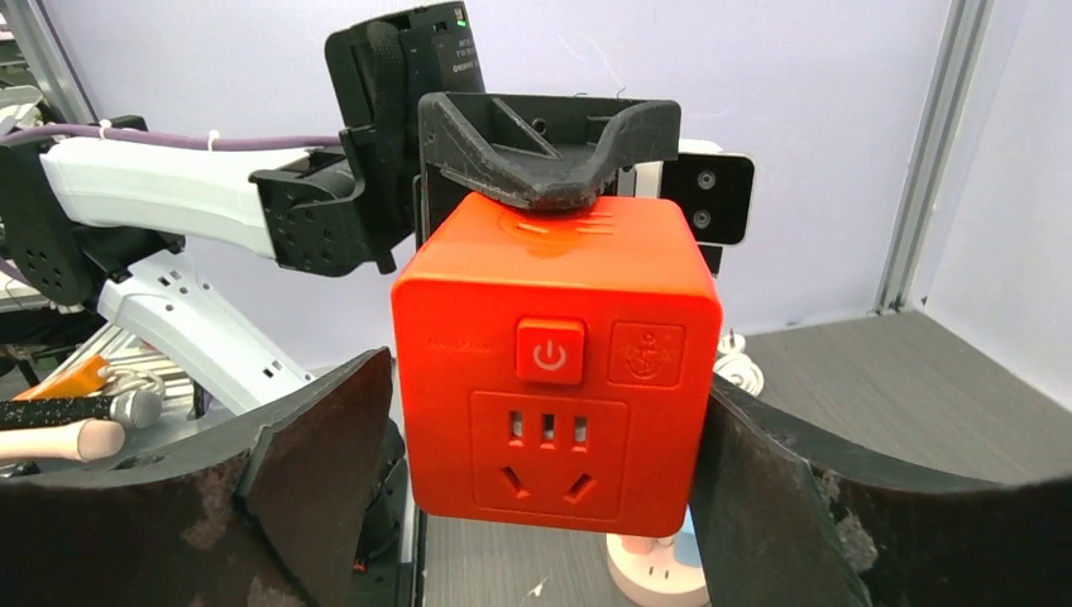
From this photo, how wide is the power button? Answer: It's about 1.2 cm across.
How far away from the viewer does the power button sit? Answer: It's about 9.8 cm away.
